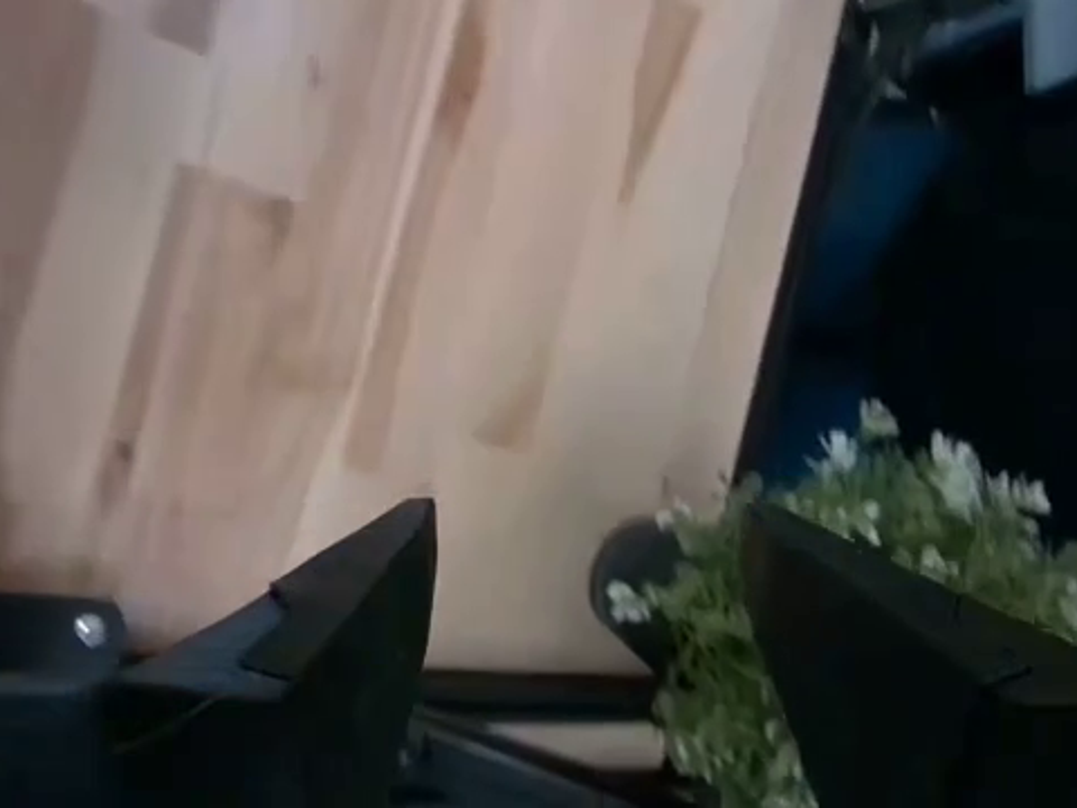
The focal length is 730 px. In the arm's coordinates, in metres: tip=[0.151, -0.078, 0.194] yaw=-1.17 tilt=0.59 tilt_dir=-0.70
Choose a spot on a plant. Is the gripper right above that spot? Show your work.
Plant: at (918, 503)
Spot straight below the gripper: (284, 411)
Gap right in the image ~ 0.180 m
Gap up in the image ~ -0.029 m
Image right, in the arm's axes = (cos(yaw), sin(yaw)) = (cos(-1.17), sin(-1.17)) = (0.390, -0.921)
Image up, in the arm's axes = (-sin(yaw), cos(yaw)) = (0.921, 0.390)
Move = gap right * image right + gap up * image up = 0.180 * (0.390, -0.921) + (-0.029) * (0.921, 0.390) = (0.043, -0.177) m
Target = tip + move = (0.151, -0.078) + (0.043, -0.177) = (0.194, -0.255) m
Distance to move = sqrt(0.043**2 + (-0.177)**2) = 0.182 m
Lined up (within 0.02 m)? 0.182 >= 0.02, so no
